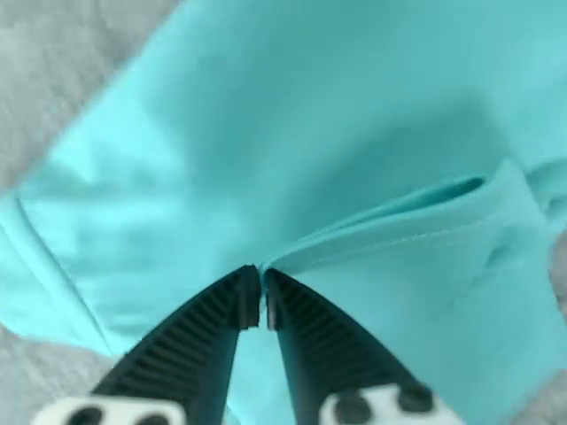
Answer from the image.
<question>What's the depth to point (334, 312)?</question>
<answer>Around 10.4 cm</answer>
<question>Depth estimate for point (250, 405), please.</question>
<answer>Around 16.8 cm</answer>
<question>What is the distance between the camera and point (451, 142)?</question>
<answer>Around 14.4 cm</answer>
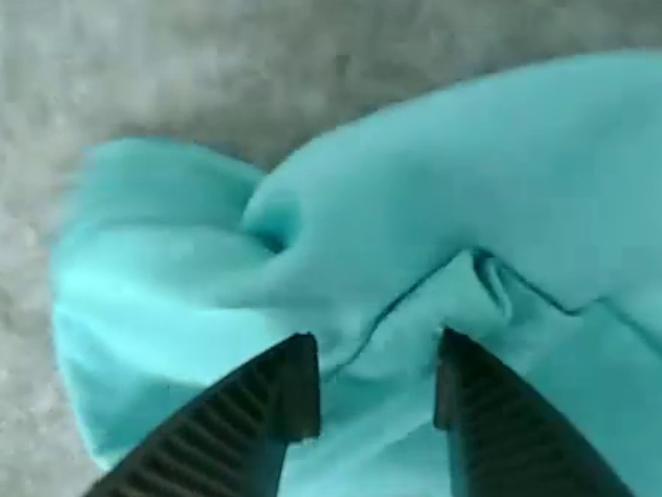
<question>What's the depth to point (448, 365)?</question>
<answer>Around 12.0 cm</answer>
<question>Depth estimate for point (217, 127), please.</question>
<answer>Around 15.0 cm</answer>
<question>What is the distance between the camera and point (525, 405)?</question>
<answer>Around 10.5 cm</answer>
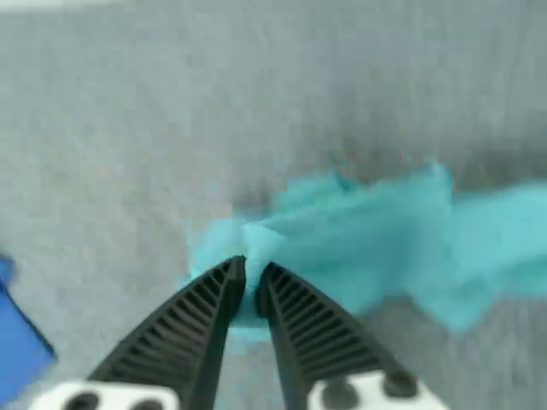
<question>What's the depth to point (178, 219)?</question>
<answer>Around 32.8 cm</answer>
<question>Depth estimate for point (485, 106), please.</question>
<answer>Around 35.6 cm</answer>
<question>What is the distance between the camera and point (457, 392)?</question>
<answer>Around 29.7 cm</answer>
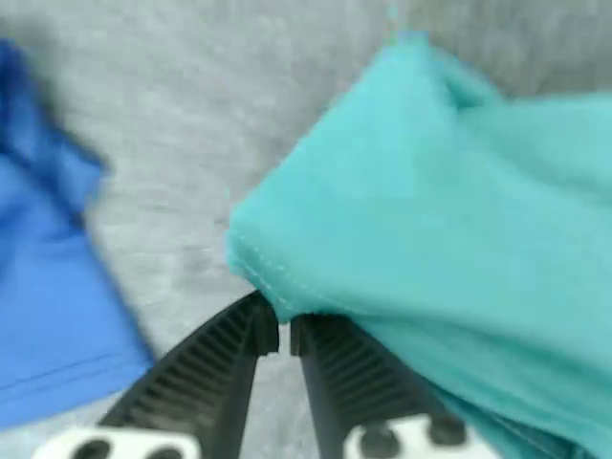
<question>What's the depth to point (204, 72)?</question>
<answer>Around 15.7 cm</answer>
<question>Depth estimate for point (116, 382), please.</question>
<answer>Around 18.7 cm</answer>
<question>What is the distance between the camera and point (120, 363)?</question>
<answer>Around 18.4 cm</answer>
